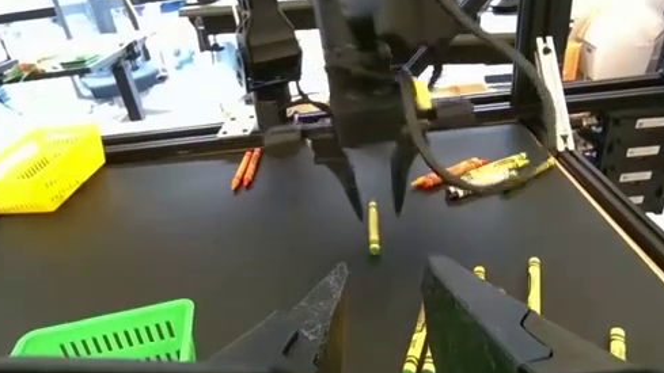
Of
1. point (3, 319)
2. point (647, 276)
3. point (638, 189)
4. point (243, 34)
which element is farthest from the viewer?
point (638, 189)

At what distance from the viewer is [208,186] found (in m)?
0.56

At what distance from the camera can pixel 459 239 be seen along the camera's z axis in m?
0.41

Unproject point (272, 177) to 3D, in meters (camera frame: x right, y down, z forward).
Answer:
(-0.076, -0.012, 0.558)

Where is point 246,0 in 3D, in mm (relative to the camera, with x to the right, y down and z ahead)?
(-108, -235, 562)

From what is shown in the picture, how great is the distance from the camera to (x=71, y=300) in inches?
15.62

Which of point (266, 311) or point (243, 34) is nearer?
point (266, 311)

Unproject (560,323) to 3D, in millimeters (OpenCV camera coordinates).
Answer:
(164, 99, 311)

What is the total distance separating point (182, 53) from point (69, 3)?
0.76 meters

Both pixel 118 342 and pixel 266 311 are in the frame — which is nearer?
pixel 118 342

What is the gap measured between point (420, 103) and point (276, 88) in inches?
13.28

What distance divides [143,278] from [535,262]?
0.35m

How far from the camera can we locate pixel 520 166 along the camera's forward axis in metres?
0.50

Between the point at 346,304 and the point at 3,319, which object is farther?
the point at 3,319

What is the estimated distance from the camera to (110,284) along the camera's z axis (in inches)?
16.21

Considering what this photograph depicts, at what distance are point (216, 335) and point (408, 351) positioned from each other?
14.9cm

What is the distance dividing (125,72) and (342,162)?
2021 mm

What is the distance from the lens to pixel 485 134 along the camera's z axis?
59.0 cm

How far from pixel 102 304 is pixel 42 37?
10.919ft

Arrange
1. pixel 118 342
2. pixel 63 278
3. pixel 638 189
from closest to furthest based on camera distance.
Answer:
pixel 118 342 → pixel 63 278 → pixel 638 189

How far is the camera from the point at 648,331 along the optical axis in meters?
0.30

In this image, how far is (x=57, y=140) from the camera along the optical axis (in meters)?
0.64

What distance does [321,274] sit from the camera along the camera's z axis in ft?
1.27
